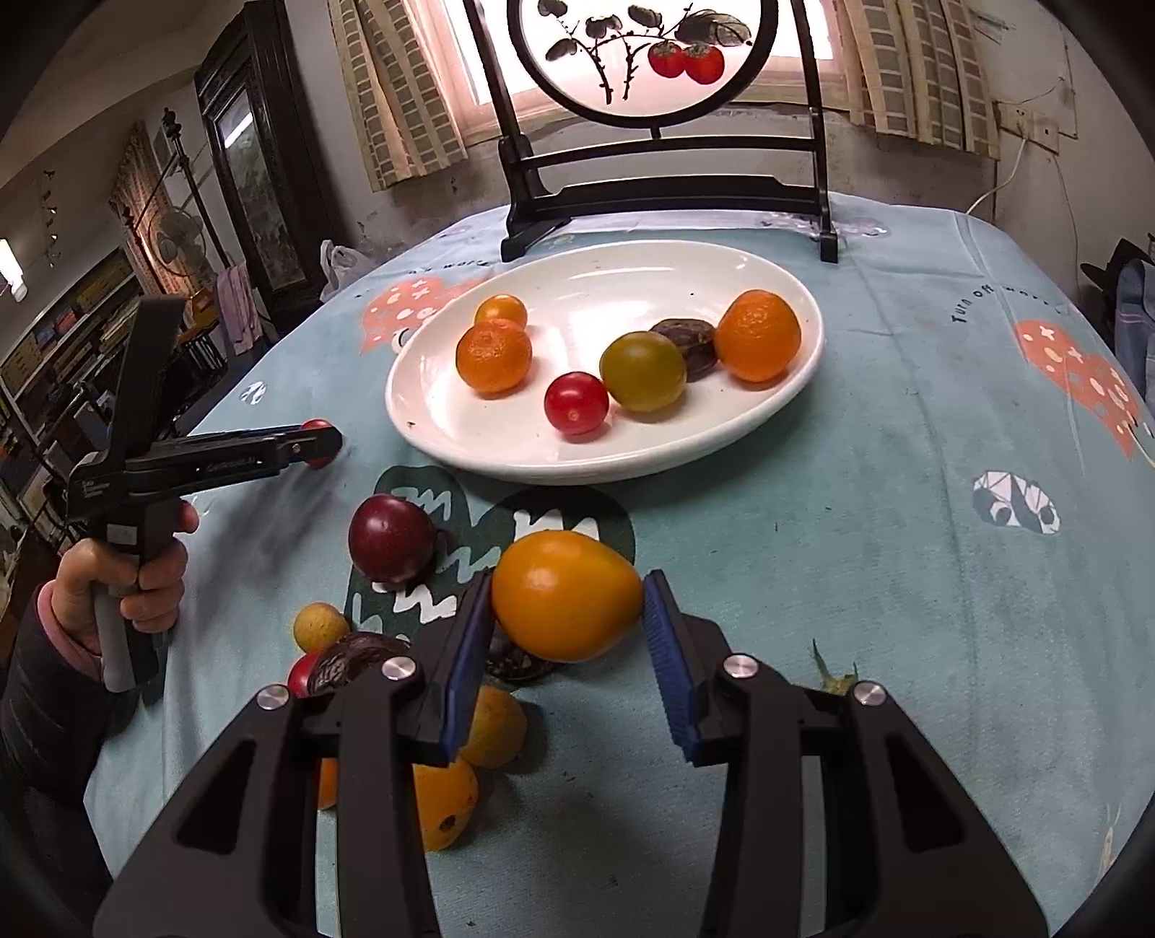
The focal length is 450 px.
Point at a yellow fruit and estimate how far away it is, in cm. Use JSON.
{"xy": [567, 597], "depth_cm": 10.3}
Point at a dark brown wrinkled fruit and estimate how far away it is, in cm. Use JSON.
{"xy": [691, 337], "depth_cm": 21.4}
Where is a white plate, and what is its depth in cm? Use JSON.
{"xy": [583, 298], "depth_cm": 32.5}
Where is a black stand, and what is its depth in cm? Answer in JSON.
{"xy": [539, 210], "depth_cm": 47.4}
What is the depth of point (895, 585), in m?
0.126
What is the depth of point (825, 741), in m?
0.061
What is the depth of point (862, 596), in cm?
12.9
